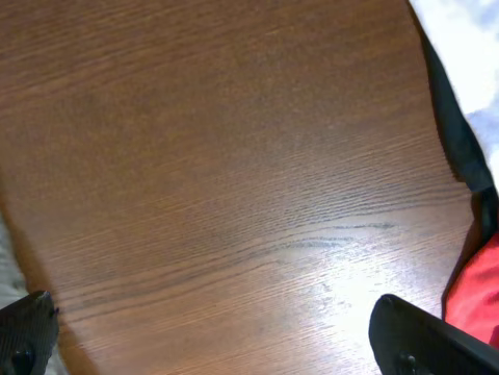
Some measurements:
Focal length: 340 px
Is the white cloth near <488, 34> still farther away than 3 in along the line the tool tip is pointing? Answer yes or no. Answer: yes
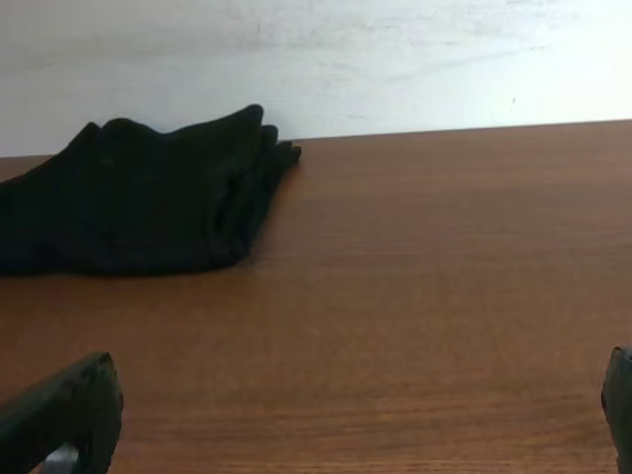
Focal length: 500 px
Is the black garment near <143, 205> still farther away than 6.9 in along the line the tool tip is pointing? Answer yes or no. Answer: yes
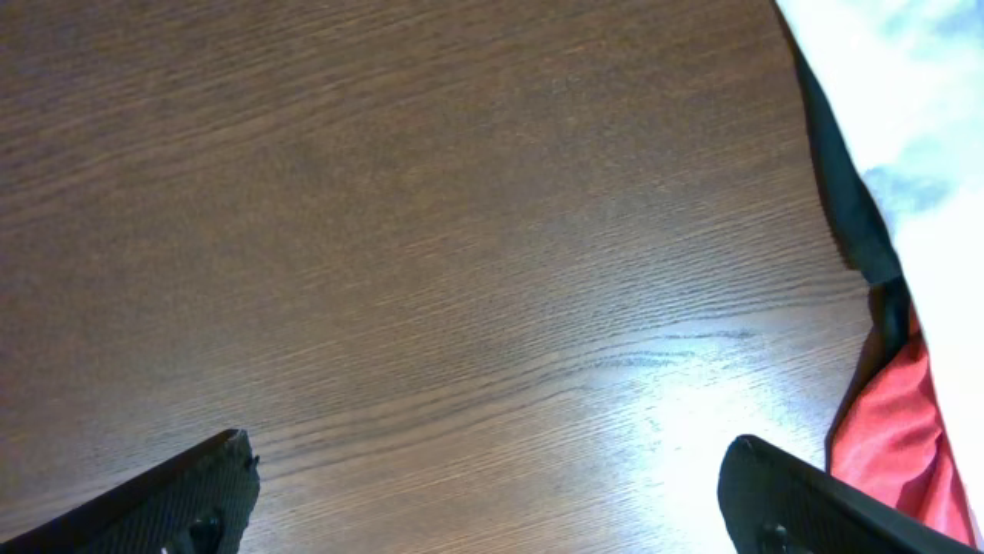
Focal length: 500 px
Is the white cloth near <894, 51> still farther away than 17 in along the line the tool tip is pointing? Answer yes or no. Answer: no
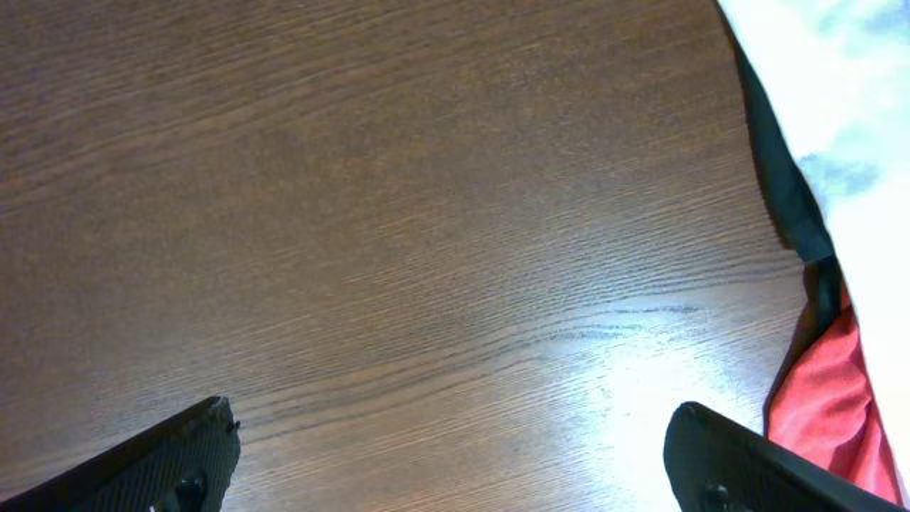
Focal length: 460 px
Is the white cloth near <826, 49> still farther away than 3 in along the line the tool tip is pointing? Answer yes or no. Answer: yes
